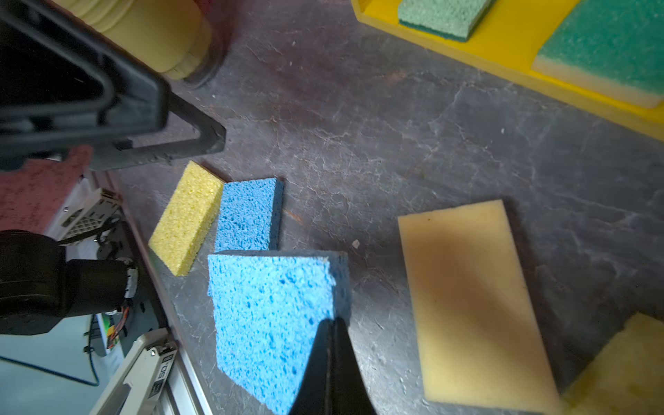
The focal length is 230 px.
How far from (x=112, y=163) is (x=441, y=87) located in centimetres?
25.7

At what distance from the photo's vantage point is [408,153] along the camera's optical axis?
21.2 cm

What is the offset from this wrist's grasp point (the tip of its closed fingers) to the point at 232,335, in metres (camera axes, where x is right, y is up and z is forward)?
(-0.054, -0.023, 0.041)

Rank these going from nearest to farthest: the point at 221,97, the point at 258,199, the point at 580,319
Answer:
the point at 580,319 → the point at 258,199 → the point at 221,97

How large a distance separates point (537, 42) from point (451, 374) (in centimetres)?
23.5

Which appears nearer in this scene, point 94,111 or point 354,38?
point 94,111

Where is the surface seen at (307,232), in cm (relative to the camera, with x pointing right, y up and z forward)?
(-2.0, -2.9, 23.7)

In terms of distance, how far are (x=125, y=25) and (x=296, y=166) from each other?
25.8 cm

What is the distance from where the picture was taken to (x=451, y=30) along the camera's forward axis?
197 mm

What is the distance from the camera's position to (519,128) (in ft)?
0.59

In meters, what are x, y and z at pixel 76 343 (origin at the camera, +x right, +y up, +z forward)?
(-0.368, -0.196, 0.341)

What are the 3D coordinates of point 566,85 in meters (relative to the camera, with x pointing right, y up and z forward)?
(0.169, 0.076, 0.164)

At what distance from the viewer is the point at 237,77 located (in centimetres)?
34.1

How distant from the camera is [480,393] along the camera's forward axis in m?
0.14

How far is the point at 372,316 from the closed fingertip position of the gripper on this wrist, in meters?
0.11

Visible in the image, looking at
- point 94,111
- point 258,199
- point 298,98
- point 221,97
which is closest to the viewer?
point 94,111

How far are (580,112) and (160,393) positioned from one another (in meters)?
0.46

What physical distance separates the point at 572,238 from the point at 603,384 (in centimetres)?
7.6

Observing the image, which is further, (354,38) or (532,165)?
(354,38)

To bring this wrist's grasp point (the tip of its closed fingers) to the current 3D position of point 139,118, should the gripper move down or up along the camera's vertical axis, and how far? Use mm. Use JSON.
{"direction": "up", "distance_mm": 74}

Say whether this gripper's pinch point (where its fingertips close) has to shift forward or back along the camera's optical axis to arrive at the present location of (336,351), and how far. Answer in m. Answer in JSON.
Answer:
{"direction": "back", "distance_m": 0.020}

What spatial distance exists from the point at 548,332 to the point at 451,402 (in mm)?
75

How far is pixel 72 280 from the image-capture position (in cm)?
25.1

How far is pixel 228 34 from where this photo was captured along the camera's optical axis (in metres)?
0.38

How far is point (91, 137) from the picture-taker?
0.07m

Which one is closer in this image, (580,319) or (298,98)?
(580,319)

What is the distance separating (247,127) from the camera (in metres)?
0.31
